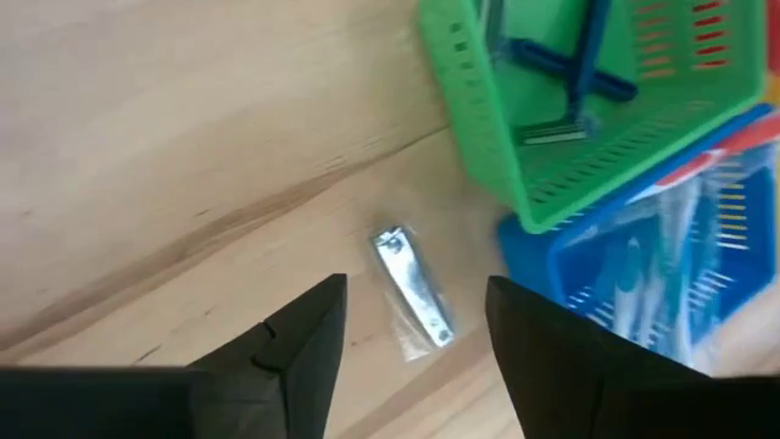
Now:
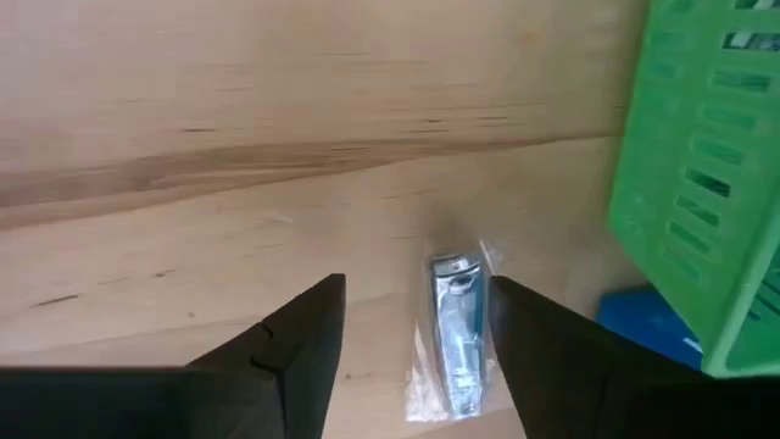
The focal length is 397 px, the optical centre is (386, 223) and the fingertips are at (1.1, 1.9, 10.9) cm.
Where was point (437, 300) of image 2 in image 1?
[386, 262]
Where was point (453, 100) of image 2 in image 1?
[345, 141]
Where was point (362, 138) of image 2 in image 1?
[302, 181]
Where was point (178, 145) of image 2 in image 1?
[195, 225]
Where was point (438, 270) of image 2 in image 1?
[376, 241]
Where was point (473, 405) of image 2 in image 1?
[447, 331]
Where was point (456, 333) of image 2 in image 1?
[408, 281]
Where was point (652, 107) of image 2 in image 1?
[457, 98]
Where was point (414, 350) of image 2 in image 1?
[390, 307]
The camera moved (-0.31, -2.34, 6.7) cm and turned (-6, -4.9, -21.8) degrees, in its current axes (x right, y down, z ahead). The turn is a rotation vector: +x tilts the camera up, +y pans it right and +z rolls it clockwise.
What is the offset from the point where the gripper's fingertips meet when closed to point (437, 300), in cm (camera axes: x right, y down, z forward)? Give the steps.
Same point in image 1: (386, 262)
Lens distortion: small
Corrected for the turn = (386, 262) rotated by (6, 4.9, 21.8) degrees = (413, 225)
Shift in y = 225 - 300 = -75 px
Pixels from centre = 225 - 223 = 2 px
Depth = (focal length * move down - pixels from centre * move ahead) / shift = (397 * (-2.34) - 2 * 6.7) / (-75) = (-928.98 - 13.4) / (-75) = -942.38 / (-75) = 12.6 cm
Right of the camera = (x - centre x) * depth / focal length = (437 - 386) * 12.6 / 397 = 1.6 cm
Down from the camera = (y - centre y) * depth / focal length = (300 - 223) * 12.6 / 397 = 2.4 cm
From the fingertips = (right, down, depth) - fingertips = (1.6, 2.4, 12.6) - (1.1, 1.9, 10.9) = (0.5, 0.5, 1.7) cm
Between the fingers? maybe
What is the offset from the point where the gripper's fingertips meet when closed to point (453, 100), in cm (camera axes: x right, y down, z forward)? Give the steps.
Same point in image 1: (345, 141)
Lens distortion: small
Corrected for the turn = (345, 141) rotated by (6, 4.9, 21.8) degrees = (420, 94)
Shift in x = 420 - 453 = -33 px
Pixels from centre = 420 - 386 = 34 px
Depth = (focal length * move right - pixels from centre * move ahead) / shift = (397 * (-0.31) - 34 * 6.7) / (-33) = (-123.07 - 227.8) / (-33) = -350.87 / (-33) = 10.6 cm
Right of the camera = (x - centre x) * depth / focal length = (453 - 386) * 10.6 / 397 = 1.8 cm
Down from the camera = (y - centre y) * depth / focal length = (100 - 223) * 10.6 / 397 = -3.3 cm
From the fingertips = (right, down, depth) - fingertips = (1.8, -3.3, 10.6) - (1.1, 1.9, 10.9) = (0.7, -5.2, -0.3) cm
Between the fingers? no
